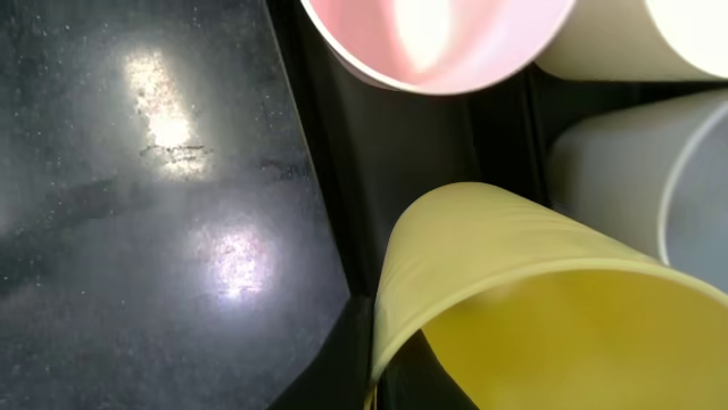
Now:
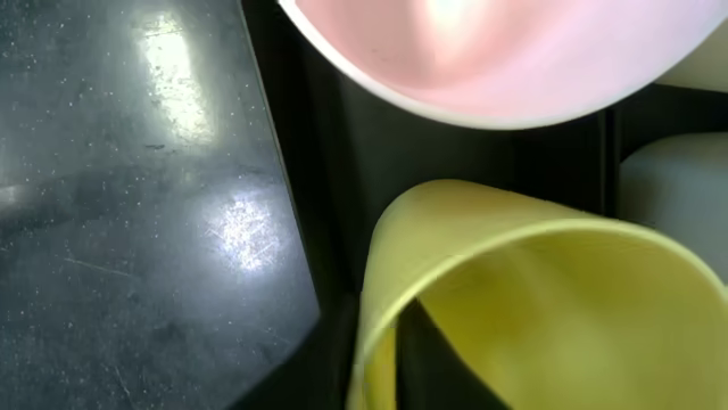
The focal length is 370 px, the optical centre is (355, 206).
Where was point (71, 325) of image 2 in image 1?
[127, 302]
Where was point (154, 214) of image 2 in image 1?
[196, 206]
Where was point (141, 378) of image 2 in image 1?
[184, 346]
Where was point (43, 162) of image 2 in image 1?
[110, 168]
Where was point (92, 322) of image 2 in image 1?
[145, 299]
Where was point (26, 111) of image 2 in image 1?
[99, 129]
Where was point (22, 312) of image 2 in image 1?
[88, 293]
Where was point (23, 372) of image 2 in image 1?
[87, 346]
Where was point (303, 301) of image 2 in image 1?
[316, 272]
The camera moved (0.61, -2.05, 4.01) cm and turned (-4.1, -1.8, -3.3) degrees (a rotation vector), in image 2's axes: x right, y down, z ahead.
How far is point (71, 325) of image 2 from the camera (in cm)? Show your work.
Same point in image 1: (127, 302)
Lens distortion: small
With the camera's turn undone = (127, 302) rotated by (4.1, 1.8, 3.3) degrees = (142, 260)
Shift in x = 142 - 71 = 71 px
Pixels from centre = 142 - 355 = -213 px
Depth = (focal length * move right - pixels from centre * move ahead) / shift = (370 * 0.61 - (-213) * 4.01) / 71 = (225.7 - (-854.13)) / 71 = 1079.83 / 71 = 15.2 cm
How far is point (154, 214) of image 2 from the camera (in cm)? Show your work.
Same point in image 1: (196, 206)
Lens distortion: small
With the camera's turn undone = (196, 206) rotated by (4.1, 1.8, 3.3) degrees = (210, 171)
Shift in x = 210 - 154 = 56 px
Pixels from centre = 210 - 355 = -145 px
Depth = (focal length * move right - pixels from centre * move ahead) / shift = (370 * 0.61 - (-145) * 4.01) / 56 = (225.7 - (-581.45)) / 56 = 807.15 / 56 = 14.4 cm
